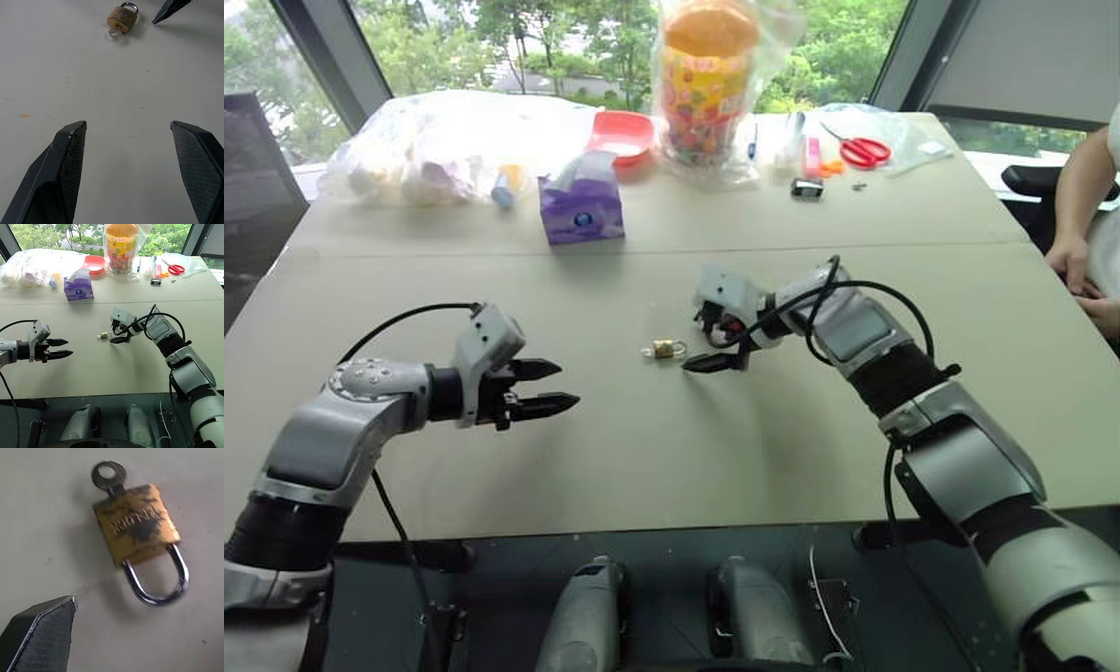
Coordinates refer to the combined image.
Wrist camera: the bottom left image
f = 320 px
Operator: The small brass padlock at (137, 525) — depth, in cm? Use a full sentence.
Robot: The distance from the camera to the small brass padlock at (137, 525) is 10.2 cm.
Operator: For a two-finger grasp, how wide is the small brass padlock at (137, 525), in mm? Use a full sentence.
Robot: A grasp on the small brass padlock at (137, 525) requires a jaw opening of about 23 mm.
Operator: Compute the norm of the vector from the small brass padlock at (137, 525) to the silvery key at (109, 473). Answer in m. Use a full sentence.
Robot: The small brass padlock at (137, 525) and the silvery key at (109, 473) are 0.028 m apart.
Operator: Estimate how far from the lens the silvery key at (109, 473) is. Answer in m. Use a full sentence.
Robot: From the lens, the silvery key at (109, 473) is about 0.116 m away.
